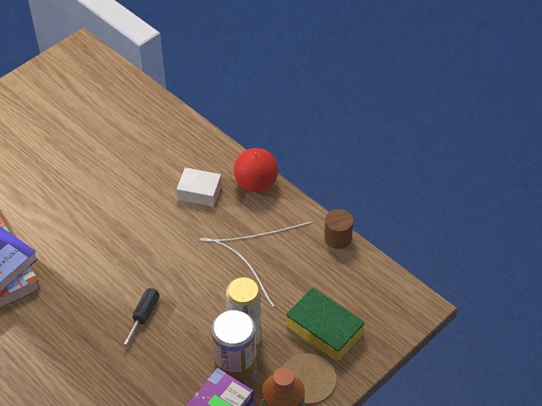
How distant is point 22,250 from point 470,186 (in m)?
1.71

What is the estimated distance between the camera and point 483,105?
3.46m

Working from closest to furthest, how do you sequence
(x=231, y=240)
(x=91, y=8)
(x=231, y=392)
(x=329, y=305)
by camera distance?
(x=231, y=392)
(x=329, y=305)
(x=231, y=240)
(x=91, y=8)

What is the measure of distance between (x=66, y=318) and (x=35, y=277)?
0.288ft

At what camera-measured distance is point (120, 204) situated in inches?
78.32

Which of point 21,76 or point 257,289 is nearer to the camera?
point 257,289

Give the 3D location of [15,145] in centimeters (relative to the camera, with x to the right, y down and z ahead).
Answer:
(-47.5, -10.8, 208.0)

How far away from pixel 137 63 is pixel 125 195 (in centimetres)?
103.0

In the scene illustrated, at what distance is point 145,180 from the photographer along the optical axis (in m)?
2.02

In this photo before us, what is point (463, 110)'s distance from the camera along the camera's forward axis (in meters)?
3.44

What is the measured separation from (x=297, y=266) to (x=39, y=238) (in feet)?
1.48

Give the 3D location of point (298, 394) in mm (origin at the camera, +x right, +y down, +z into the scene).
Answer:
(40, 280, 1629)

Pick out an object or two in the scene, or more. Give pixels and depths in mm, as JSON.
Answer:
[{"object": "can", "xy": [235, 344], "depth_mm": 1663}, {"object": "bottle", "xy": [283, 389], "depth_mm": 1612}]

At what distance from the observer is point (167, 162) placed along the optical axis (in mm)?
2051

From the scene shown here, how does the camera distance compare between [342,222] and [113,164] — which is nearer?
[342,222]

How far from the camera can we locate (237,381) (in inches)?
64.84

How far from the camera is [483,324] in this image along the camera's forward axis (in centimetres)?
294.8

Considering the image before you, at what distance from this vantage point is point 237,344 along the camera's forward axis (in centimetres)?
166.3
